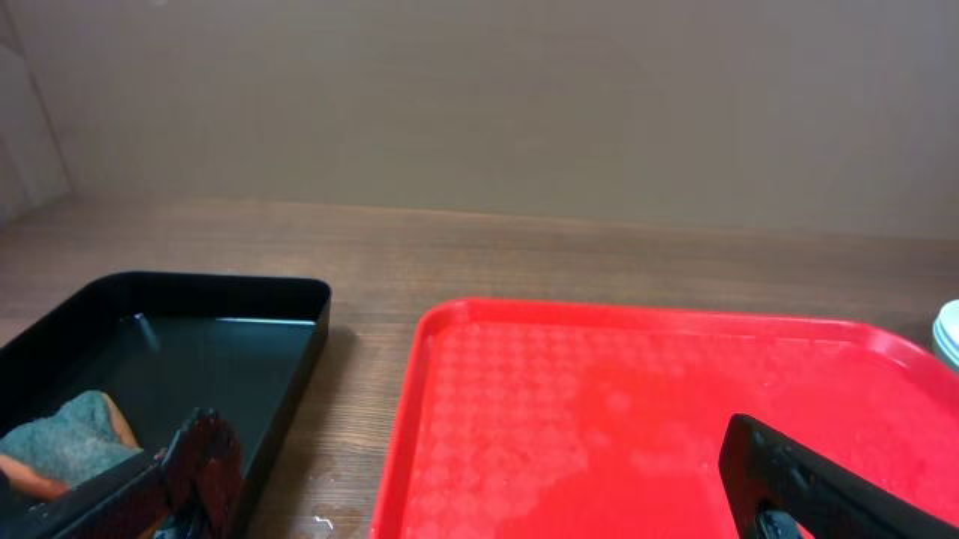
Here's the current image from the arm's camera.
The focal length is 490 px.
Prompt: After a 390mm push forward along its pointing axis, is the end effector still shy of the red tray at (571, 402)?
a) Yes
b) No
Response: b

Prompt: does the gripper need to shift right to line up with the red tray
a) Yes
b) No
Response: a

